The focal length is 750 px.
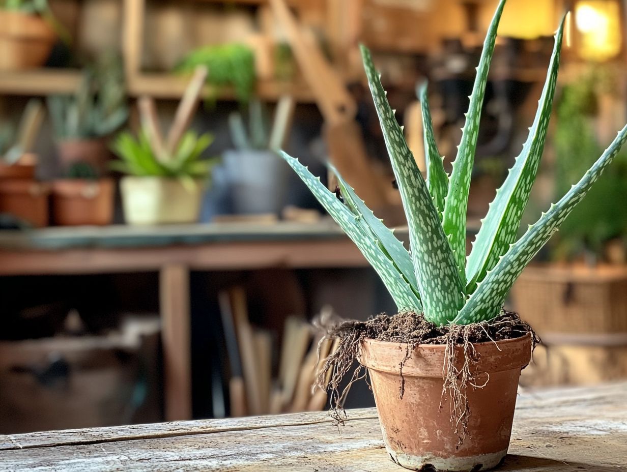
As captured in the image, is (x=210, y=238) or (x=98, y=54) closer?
(x=210, y=238)

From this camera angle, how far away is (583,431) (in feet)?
2.70

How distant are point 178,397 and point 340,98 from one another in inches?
41.7

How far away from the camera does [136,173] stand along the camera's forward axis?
2268 mm

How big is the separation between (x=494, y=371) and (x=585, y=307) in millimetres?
1969

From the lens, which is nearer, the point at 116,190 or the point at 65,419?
the point at 65,419

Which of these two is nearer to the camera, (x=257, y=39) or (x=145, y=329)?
(x=145, y=329)

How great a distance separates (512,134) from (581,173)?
0.29 metres

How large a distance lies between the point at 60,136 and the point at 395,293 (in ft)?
6.63

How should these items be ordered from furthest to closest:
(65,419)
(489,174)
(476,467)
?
(489,174), (65,419), (476,467)

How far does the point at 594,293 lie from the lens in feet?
8.10

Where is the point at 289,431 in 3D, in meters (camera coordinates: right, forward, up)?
(-0.03, 0.84, -0.22)

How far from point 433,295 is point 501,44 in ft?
7.40

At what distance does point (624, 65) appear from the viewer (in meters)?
4.03

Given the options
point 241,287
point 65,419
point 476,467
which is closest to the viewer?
point 476,467

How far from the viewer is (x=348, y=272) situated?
255 cm

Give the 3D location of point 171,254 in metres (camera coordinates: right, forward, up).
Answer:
(-0.38, 2.02, -0.05)

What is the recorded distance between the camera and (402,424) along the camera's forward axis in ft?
2.25

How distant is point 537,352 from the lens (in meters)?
2.66

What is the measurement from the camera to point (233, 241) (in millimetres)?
2049

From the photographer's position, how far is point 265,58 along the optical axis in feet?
8.82

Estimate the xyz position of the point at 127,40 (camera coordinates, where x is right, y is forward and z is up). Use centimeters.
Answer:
(-64, 259, 67)

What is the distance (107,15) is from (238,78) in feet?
1.72
